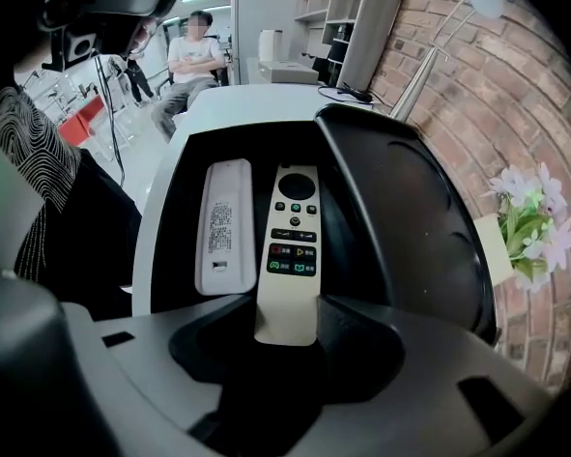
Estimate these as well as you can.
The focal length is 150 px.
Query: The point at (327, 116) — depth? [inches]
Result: about 4.5 inches
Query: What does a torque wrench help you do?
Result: It helps you tighten a bolt or nut to a chosen amount of turning force.
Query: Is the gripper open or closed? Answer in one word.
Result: Open
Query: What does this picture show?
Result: It shows a close view over a gripper of an open black box with two pale remote-like devices inside, in a room with a brick-patterned wall.
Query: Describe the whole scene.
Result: An open black box sits on a white surface, holding two light-colored remote-like devices, one showing its buttons and the other lying face down. Pink and white flowers stand near a brick-patterned wall on the right. In the background on the left, a person in a light shirt is sitting with their arms folded.
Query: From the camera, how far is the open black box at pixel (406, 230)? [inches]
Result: about 3.1 inches
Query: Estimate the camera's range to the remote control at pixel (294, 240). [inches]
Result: about 4.4 inches
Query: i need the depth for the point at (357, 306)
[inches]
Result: about 2.7 inches
